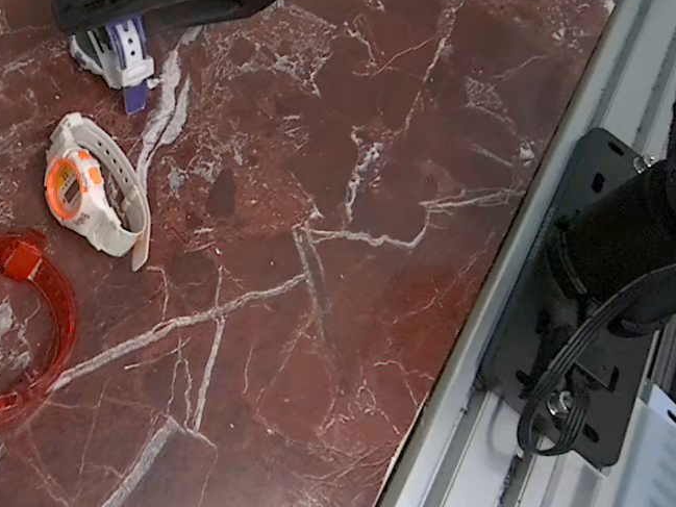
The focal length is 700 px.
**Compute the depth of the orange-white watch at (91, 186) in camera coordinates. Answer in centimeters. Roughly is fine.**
28 centimeters

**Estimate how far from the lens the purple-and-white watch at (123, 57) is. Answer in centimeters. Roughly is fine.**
33 centimeters

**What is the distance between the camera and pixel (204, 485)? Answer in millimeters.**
290 millimeters

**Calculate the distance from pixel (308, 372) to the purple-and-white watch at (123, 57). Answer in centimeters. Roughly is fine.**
17 centimeters

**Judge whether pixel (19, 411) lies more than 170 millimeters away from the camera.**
Yes

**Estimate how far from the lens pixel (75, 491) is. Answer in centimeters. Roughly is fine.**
26 centimeters

